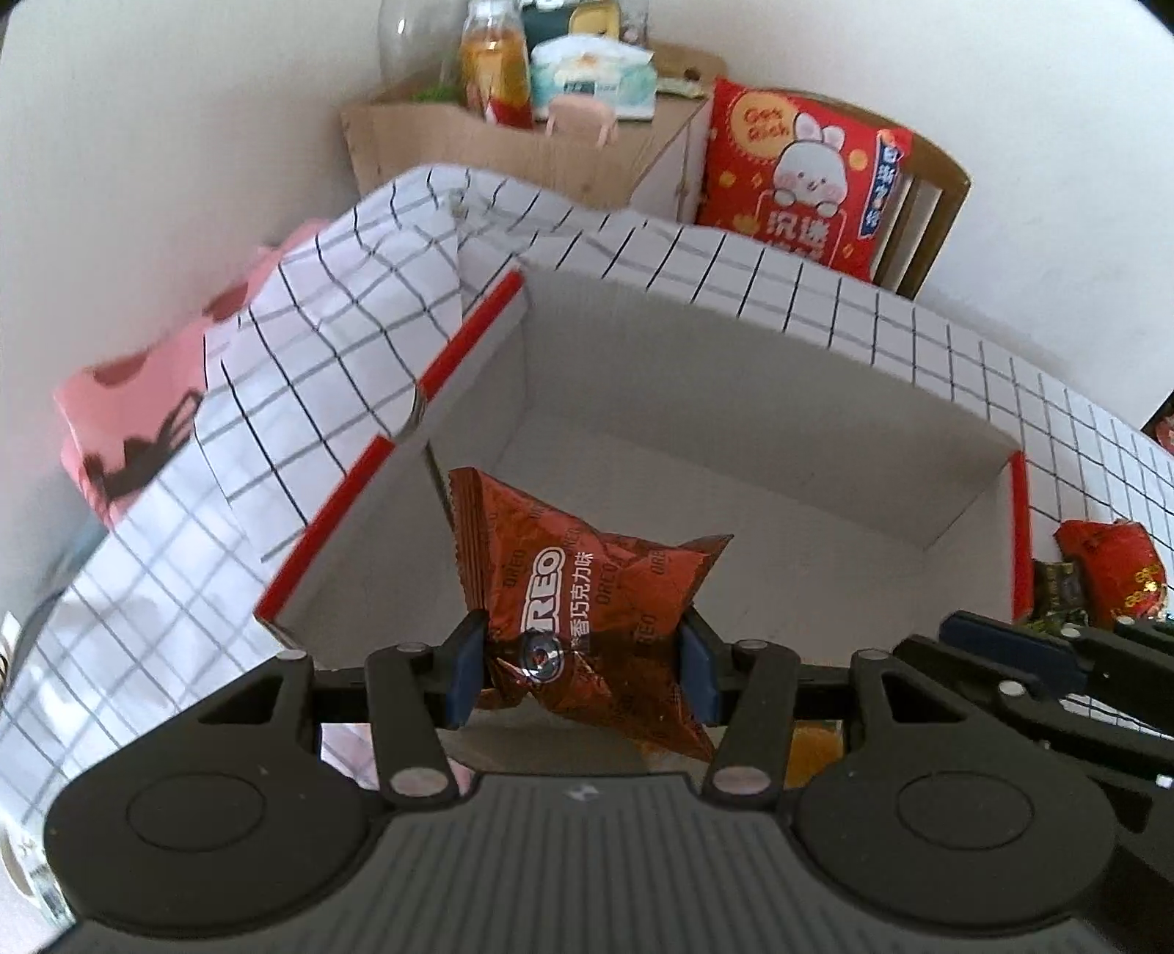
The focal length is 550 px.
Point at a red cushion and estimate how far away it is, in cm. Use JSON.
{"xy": [800, 177], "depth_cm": 74.8}
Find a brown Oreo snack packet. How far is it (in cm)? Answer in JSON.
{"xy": [585, 607], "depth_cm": 13.3}
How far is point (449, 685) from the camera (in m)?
0.10
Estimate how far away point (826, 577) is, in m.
0.28
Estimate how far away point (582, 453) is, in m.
0.33
